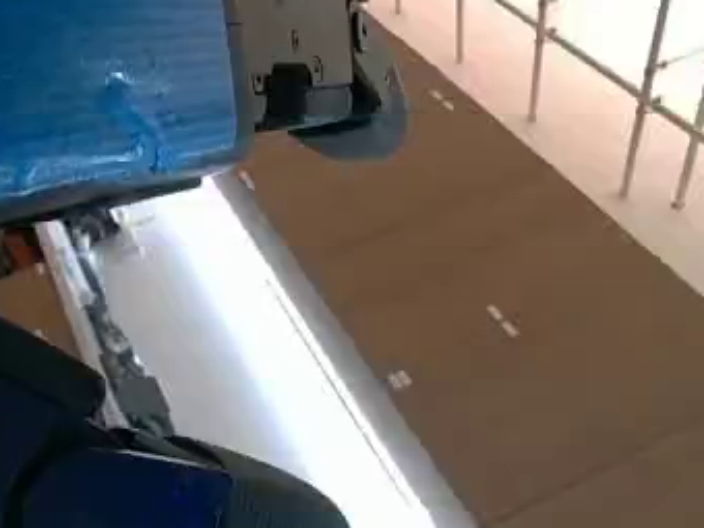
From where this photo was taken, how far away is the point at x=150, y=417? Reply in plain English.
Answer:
The range from the camera to the point at x=150, y=417 is 7.5 feet.
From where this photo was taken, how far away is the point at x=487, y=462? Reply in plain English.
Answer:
The range from the camera to the point at x=487, y=462 is 7.0 feet.
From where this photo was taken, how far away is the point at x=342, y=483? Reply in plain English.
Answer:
The range from the camera to the point at x=342, y=483 is 7.4 feet.
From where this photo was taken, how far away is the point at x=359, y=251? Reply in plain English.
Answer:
The range from the camera to the point at x=359, y=251 is 8.7 feet.
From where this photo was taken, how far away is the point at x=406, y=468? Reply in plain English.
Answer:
The range from the camera to the point at x=406, y=468 is 7.1 feet.
